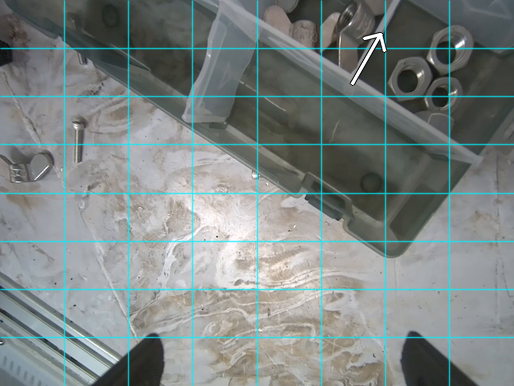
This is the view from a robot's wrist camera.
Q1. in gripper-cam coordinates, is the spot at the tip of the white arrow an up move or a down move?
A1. up

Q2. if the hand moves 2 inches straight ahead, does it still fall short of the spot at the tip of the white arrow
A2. yes

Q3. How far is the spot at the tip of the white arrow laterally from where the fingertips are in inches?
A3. 1.9 inches right

